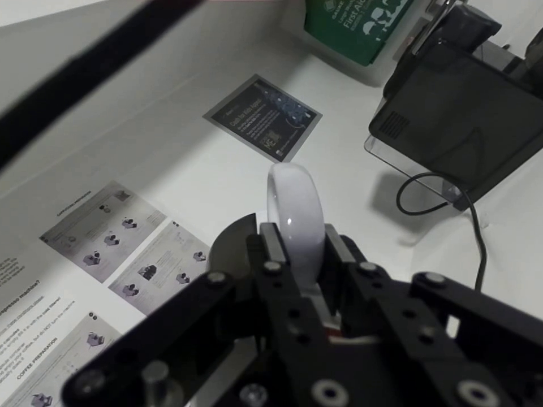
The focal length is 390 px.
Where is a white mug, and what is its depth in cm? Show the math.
Position in the image: (293, 199)
Opposite edges: (279, 228), (324, 219)
Size in pixels = sqrt((324 - 279)^2 + (228 - 219)^2) = 46 px
Real size: about 2.0 cm
Depth = focal length * real size / size in pixels = 390 * 2.0 / 46 = 17.0 cm
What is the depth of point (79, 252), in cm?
57.7
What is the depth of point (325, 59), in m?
1.32
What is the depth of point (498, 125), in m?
0.62
